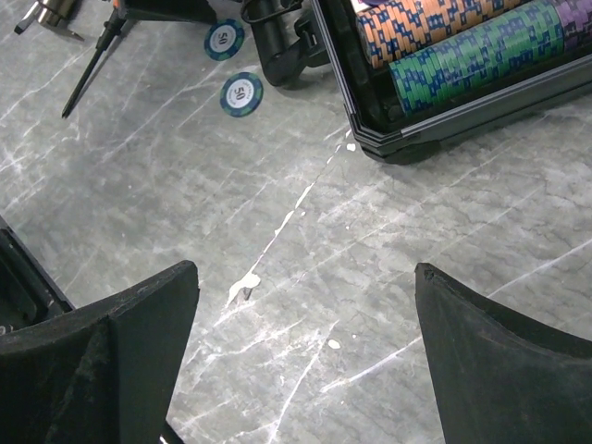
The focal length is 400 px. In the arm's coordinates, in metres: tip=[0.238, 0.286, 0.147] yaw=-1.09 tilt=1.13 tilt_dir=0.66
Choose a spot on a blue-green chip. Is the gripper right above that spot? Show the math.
Blue-green chip: at (224, 41)
Where the gripper would land: (382, 290)
Error right in the picture ≈ -0.133 m
Error up in the picture ≈ 0.221 m
Picture right, in the arm's axes = (cos(yaw), sin(yaw)) = (cos(-1.09), sin(-1.09)) = (0.462, -0.887)
Picture up, in the arm's axes = (-sin(yaw), cos(yaw)) = (0.887, 0.462)
Move = error right * picture right + error up * picture up = -0.133 * (0.462, -0.887) + 0.221 * (0.887, 0.462) = (0.135, 0.220) m
Target = tip + move = (0.238, 0.286) + (0.135, 0.220) = (0.373, 0.506) m
Length of the move = sqrt(0.135^2 + 0.220^2) = 0.258 m
Lined up (within 0.02 m)? 0.258 >= 0.02, so no
